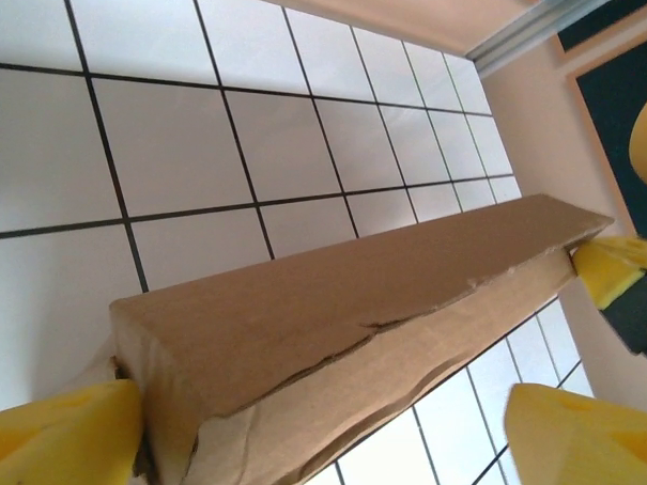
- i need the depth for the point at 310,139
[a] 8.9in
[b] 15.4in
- b
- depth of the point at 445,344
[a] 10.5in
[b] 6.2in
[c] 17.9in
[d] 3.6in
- b
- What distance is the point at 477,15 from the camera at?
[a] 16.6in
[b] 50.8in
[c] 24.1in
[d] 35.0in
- c
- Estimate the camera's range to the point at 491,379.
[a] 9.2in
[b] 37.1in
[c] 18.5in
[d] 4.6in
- c
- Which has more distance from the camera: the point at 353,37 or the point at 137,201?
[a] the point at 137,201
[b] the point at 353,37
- b
